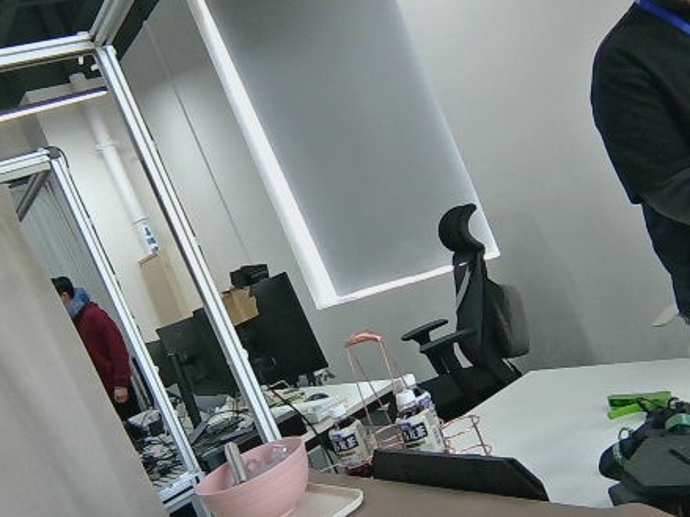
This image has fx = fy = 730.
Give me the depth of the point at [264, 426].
142 cm
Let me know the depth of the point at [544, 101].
300 cm
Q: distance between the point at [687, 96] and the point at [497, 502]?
82 cm
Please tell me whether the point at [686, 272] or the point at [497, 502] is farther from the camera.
the point at [686, 272]
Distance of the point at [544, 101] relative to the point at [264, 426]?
210 cm
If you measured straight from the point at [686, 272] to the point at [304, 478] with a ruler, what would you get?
84 cm
